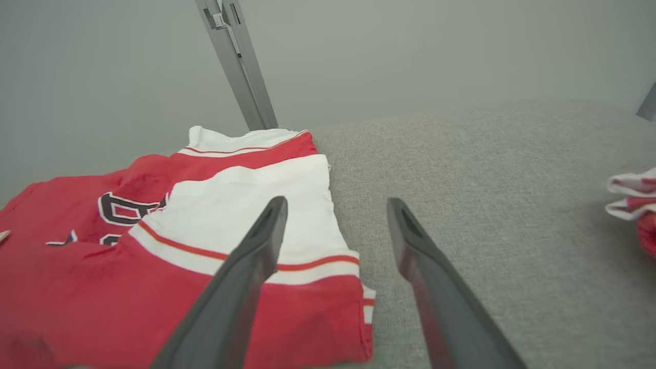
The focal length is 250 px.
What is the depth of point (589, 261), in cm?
13.1
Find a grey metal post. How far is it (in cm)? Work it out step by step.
Location: (235, 61)
Edge pixels: (223, 68), (256, 57)
Apparent span = sqrt((256 - 223)**2 + (68 - 57)**2) = 35 px
Physical span ~ 7.5 cm
Depth = focal length * physical span / apparent span = 250 * 7.5 / 35 = 53.6 cm
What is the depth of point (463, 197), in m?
0.18
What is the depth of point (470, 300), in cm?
6.4
